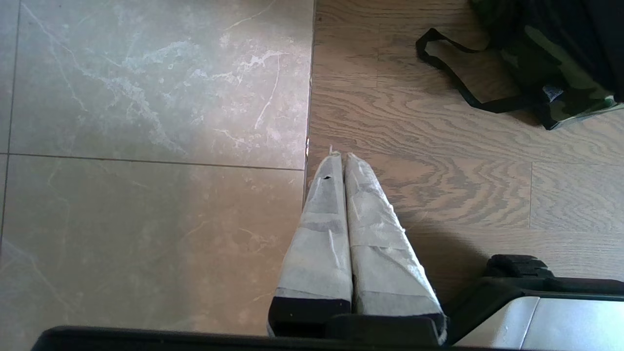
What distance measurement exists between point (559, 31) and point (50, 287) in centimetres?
97.6

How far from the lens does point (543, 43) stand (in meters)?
0.447

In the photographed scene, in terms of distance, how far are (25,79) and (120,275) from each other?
44.1cm

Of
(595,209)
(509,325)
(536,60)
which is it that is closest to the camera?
(509,325)

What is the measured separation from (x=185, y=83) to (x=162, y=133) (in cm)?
10.8

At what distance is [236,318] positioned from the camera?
587mm

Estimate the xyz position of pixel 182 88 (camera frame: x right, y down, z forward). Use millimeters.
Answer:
(-268, -177, 609)

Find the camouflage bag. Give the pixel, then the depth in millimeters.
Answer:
(560, 73), 446 millimeters

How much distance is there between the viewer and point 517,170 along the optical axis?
596mm

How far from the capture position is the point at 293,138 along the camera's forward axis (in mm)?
604

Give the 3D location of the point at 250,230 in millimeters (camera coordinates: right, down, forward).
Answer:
(-129, 99, 594)

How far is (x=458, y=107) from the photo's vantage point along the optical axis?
0.601 meters

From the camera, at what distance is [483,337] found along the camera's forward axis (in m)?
0.349

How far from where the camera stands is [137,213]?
1.968 feet

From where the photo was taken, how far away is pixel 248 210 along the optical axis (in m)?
0.596

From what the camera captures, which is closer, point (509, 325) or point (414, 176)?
point (509, 325)

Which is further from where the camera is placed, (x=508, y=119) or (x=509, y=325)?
(x=508, y=119)

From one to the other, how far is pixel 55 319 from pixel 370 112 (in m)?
0.745
